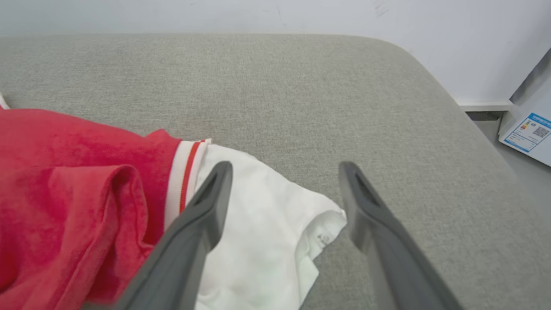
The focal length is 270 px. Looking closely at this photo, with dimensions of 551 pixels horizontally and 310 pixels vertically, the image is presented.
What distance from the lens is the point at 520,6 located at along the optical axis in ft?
1.87

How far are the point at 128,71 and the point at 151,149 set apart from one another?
0.557ft

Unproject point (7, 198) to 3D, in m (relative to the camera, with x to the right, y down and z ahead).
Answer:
(-0.135, 0.022, 0.133)

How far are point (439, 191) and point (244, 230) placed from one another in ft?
0.54

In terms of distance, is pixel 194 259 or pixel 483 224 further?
pixel 483 224

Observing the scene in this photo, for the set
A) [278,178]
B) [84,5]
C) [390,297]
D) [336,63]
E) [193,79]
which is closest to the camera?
[390,297]

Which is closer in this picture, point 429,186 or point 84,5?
point 429,186

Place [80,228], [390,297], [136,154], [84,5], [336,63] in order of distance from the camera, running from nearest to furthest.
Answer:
[390,297], [80,228], [136,154], [336,63], [84,5]

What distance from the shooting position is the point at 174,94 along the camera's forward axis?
0.865ft

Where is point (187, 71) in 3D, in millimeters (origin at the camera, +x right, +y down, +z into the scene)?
(-96, -91, 293)

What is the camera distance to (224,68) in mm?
303

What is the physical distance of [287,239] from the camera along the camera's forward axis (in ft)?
0.54

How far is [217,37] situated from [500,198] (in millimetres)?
374

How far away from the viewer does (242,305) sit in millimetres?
140

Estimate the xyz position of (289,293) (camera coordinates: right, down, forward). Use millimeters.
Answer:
(8, 78, 149)

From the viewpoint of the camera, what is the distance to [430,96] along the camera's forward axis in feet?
1.04

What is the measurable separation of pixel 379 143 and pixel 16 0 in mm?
647

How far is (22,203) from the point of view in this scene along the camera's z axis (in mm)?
134

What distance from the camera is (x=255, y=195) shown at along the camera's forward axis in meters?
0.18

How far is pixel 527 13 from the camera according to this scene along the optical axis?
0.58m

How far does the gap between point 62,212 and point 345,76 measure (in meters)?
0.29

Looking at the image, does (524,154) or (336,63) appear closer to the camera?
(336,63)

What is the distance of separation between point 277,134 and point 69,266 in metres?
0.17
